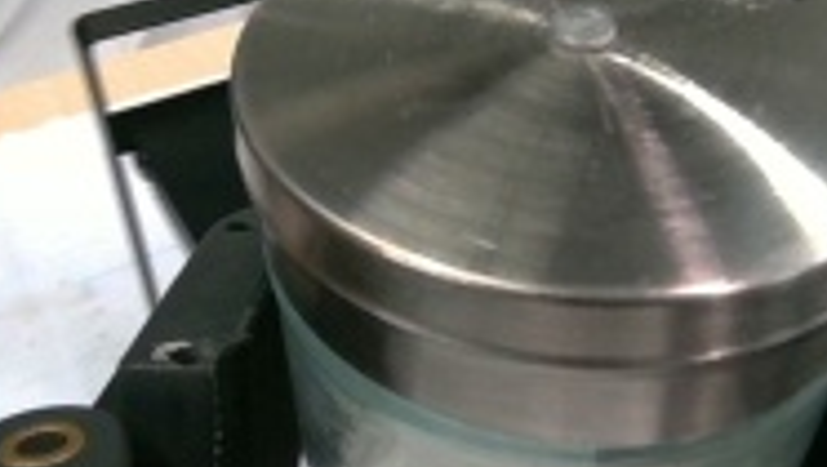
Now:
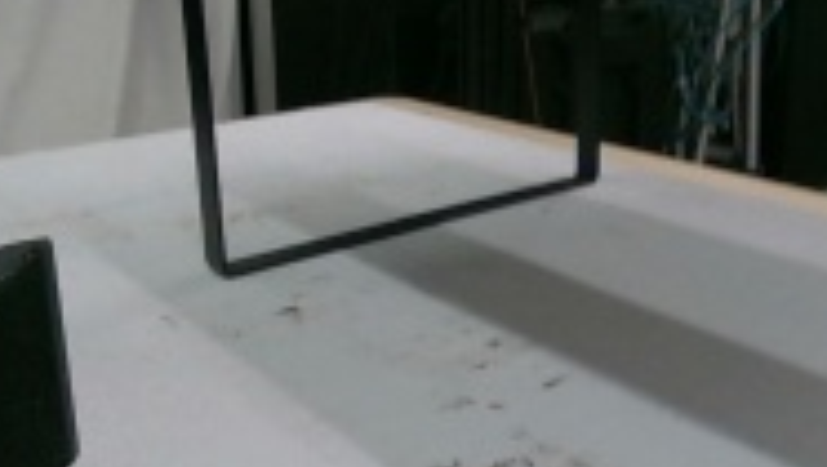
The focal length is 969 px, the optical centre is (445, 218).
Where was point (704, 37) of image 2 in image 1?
out of view
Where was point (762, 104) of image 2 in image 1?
out of view
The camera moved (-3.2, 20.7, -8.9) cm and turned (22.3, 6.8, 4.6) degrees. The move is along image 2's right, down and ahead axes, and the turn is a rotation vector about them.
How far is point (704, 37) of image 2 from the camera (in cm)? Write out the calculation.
Match in image 1: out of view, so can't triangulate
Depth ≈ 237.9 cm
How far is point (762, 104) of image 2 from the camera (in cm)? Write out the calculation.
Match in image 1: out of view, so can't triangulate
Depth ≈ 257.6 cm
